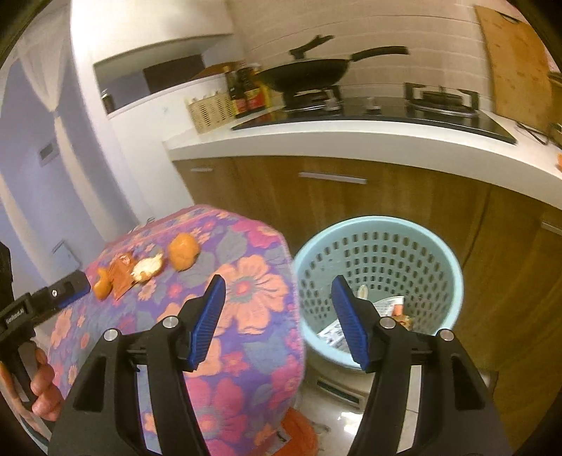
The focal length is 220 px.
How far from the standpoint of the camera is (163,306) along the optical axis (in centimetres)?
26.0

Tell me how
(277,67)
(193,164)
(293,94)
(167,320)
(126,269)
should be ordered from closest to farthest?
1. (167,320)
2. (126,269)
3. (277,67)
4. (293,94)
5. (193,164)

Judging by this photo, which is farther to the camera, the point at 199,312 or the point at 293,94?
the point at 293,94

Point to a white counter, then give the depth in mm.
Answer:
(351, 140), 319 mm

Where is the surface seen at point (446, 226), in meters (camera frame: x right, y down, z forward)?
(0.299, -0.004, 0.303)

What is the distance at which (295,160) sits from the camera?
0.438 m

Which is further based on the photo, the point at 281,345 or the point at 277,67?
the point at 277,67

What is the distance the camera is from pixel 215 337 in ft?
0.680

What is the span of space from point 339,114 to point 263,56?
2.598ft

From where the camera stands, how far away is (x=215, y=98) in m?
0.767

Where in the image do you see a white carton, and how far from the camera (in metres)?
[332,331], 0.338 metres

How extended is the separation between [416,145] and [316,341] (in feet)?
0.984

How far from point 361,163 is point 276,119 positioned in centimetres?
27.5

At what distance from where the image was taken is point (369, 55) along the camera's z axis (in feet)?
1.347

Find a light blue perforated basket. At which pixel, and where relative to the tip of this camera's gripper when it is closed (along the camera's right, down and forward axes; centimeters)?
(379, 266), offset (20.9, 4.4, 29.2)

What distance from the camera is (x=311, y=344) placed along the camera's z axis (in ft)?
0.770

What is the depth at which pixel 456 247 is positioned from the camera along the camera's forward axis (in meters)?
0.311

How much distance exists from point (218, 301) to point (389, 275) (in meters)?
0.416

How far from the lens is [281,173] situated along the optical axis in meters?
0.490

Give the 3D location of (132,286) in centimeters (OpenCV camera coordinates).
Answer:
(-26.2, 10.3, 30.9)
